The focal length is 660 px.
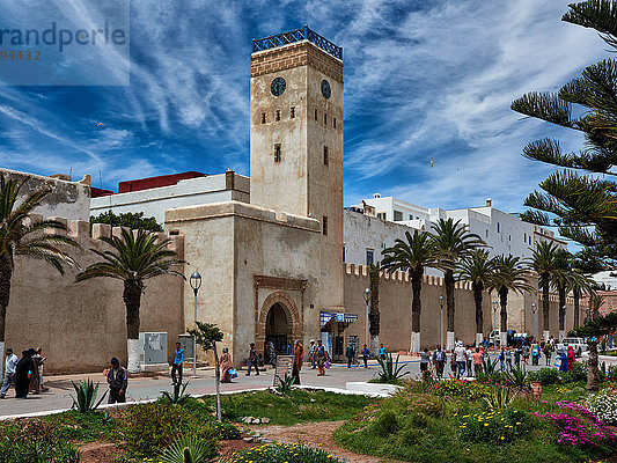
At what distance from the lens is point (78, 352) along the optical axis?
26552 mm

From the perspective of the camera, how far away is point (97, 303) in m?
27.5

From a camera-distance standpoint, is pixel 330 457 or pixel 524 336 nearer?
pixel 330 457

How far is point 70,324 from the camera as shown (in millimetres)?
26346

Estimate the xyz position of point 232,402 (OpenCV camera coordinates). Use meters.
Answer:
(-1.79, 4.00, 15.43)

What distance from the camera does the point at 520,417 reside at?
1198 centimetres

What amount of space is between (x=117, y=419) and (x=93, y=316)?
15.0 meters

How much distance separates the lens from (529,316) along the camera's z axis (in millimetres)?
66217

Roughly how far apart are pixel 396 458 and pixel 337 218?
2769 cm

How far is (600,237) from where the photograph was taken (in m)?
12.1

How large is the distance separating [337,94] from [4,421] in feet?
97.0

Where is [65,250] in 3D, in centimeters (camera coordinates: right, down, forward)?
(-978, 77, 2645)

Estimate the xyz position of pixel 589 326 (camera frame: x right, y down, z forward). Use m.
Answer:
(5.28, 1.79, 12.45)

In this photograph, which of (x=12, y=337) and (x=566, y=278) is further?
(x=566, y=278)

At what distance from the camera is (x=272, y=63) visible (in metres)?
37.4

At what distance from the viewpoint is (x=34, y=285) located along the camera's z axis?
82.8 ft

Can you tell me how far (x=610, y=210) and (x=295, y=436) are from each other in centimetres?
699

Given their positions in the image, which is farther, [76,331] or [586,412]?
[76,331]

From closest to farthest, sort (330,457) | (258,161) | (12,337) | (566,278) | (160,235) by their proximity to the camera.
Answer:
(330,457) → (12,337) → (160,235) → (258,161) → (566,278)

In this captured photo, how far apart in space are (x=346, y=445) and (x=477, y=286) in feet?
133

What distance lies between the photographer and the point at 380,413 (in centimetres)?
1342

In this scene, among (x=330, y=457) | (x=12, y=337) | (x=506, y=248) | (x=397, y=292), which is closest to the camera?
(x=330, y=457)

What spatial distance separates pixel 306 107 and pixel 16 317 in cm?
1845
